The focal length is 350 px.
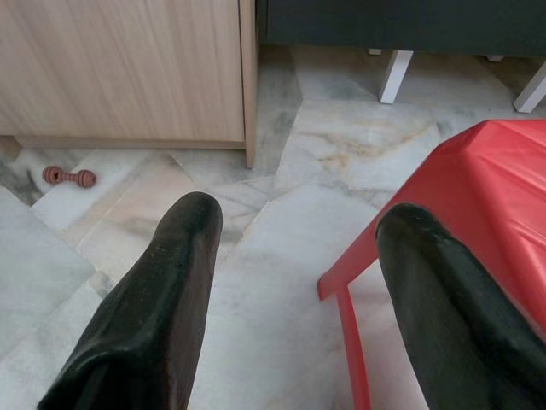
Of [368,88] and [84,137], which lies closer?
[84,137]

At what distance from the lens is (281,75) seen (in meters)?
1.011

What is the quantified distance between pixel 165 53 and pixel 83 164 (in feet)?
1.270

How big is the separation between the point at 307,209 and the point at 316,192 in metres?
0.052

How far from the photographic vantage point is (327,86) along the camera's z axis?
3.268 feet

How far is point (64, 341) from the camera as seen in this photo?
59.7 cm

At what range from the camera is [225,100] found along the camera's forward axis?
65.0 centimetres

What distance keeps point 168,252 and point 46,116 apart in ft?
2.532

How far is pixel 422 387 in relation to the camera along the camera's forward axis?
7.8cm

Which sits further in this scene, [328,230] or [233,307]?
[328,230]

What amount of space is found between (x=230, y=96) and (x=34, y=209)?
1.596 feet

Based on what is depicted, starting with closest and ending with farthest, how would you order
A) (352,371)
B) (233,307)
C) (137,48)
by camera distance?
(352,371), (137,48), (233,307)

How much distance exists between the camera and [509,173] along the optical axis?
26.8 cm

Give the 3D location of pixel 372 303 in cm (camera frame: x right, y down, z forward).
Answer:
(18.2, 18.6, 64.7)

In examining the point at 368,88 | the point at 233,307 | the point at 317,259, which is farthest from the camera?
the point at 368,88

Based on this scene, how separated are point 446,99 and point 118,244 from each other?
949 mm

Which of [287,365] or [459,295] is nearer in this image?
[459,295]

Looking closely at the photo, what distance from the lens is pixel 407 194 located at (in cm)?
35.9

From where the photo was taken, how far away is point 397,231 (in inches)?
3.63

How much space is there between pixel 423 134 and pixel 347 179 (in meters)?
0.274

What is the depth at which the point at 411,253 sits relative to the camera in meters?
0.083

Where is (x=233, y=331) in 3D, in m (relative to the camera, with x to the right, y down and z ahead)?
(-0.075, 0.227, 0.616)

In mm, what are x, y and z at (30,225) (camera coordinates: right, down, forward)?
(-507, 43, 711)
